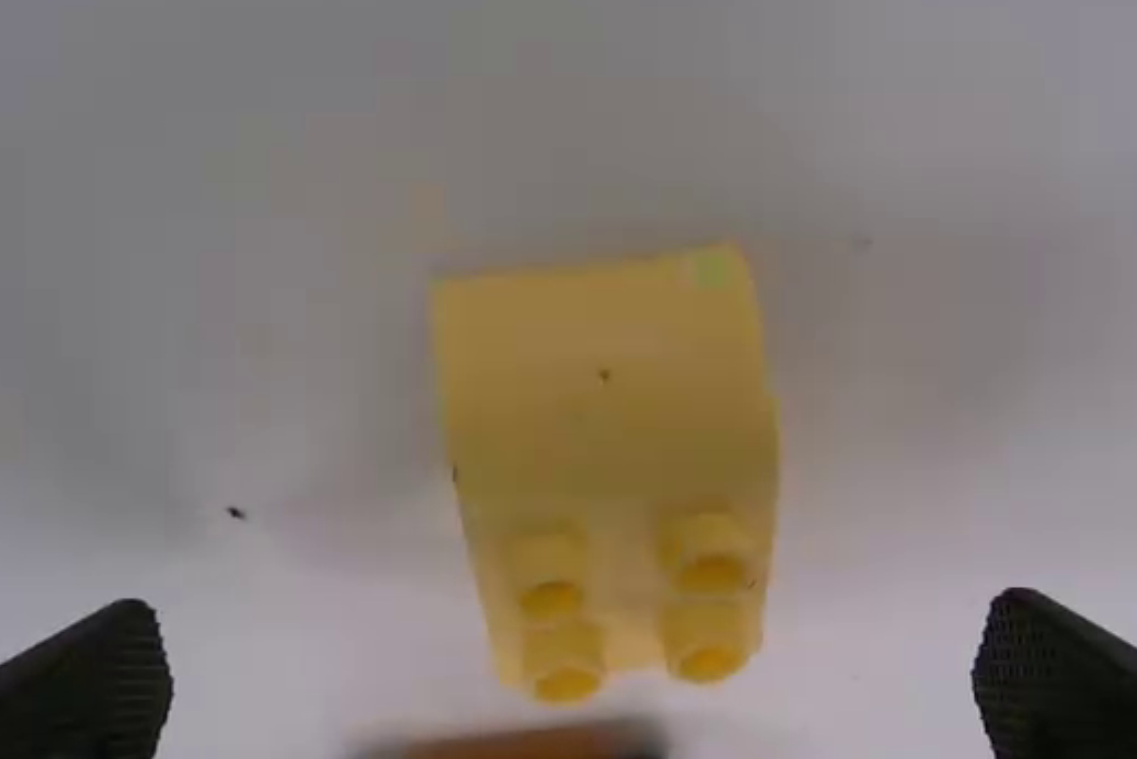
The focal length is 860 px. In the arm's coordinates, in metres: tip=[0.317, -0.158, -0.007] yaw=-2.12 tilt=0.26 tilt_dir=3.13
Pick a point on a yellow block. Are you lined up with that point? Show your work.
Yellow block: pixel (603, 388)
Spot straight below the gripper: (575, 643)
Error right in the picture ≈ 0.004 m
Error up in the picture ≈ 0.030 m
Picture right, in the arm's axes = (cos(yaw), sin(yaw)) = (cos(-2.12), sin(-2.12)) = (-0.522, -0.853)
Picture up, in the arm's axes = (-sin(yaw), cos(yaw)) = (0.853, -0.522)
Move = error right × picture right + error up × picture up = 0.004 × (-0.522, -0.853) + 0.030 × (0.853, -0.522) = (0.024, -0.019) m
New position = tip + move = (0.317, -0.158) + (0.024, -0.019) = (0.341, -0.177) m
Distance to move = √(0.024² + (-0.019)²) = 0.031 m
Lined up (within 0.02 m)? 0.031 ≥ 0.02, so no
